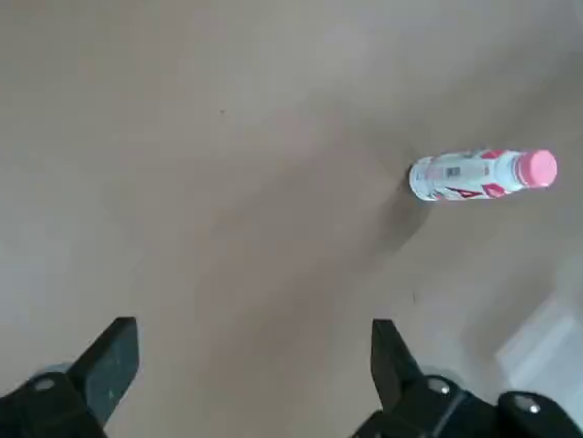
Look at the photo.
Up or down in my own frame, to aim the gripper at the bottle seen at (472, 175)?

up

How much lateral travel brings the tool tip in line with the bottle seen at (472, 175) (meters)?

right 0.243 m

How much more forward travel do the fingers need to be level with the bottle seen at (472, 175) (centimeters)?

roughly 34.7 cm

